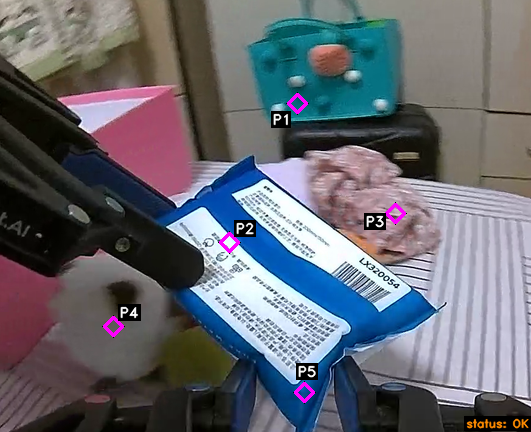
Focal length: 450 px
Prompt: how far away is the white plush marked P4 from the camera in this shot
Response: 227 millimeters

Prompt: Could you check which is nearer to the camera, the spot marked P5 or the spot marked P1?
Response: The spot marked P5

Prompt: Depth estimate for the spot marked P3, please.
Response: 312 millimeters

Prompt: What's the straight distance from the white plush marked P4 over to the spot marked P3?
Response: 201 millimeters

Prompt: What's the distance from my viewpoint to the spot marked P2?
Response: 185 millimeters

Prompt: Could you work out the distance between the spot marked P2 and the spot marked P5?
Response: 75 millimeters

